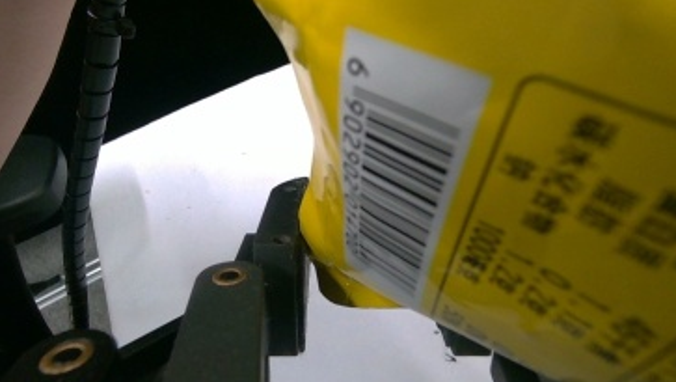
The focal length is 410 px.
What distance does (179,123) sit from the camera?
1.184 ft

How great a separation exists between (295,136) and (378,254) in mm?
260

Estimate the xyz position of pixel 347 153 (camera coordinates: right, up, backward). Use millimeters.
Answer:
(1, 6, -60)

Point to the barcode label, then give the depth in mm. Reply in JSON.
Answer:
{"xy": [406, 181], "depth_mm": 55}

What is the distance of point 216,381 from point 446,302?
0.121ft

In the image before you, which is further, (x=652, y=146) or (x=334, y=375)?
(x=334, y=375)

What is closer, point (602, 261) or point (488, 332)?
point (602, 261)

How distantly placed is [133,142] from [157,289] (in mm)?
168

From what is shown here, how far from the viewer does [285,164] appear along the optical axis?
0.300m

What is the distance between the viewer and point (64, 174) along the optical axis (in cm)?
25.0

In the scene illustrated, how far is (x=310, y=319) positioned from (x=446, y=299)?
159 millimetres

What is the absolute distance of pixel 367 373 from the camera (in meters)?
0.189

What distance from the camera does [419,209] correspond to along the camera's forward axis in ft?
0.186

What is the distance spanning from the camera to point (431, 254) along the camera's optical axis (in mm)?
61

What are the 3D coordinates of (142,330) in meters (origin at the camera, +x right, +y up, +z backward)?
(-0.111, -0.079, -0.226)

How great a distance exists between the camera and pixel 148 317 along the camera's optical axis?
0.231 m

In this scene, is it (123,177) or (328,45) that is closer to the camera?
(328,45)

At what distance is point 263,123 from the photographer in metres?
0.339
